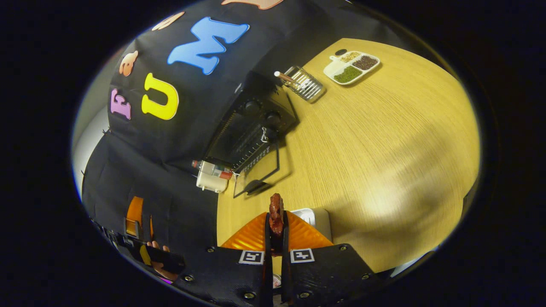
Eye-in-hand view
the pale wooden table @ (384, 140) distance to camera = 0.161 m
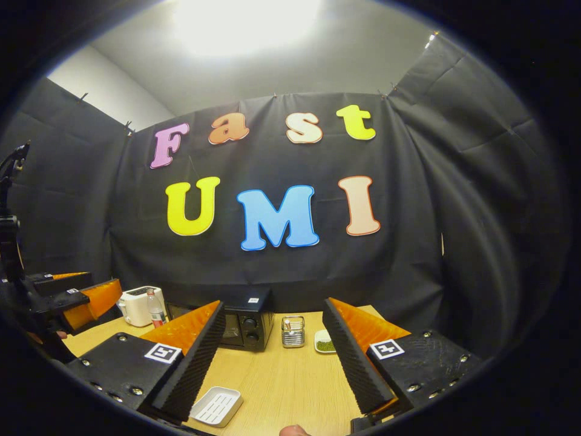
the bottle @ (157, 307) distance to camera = 0.478 m
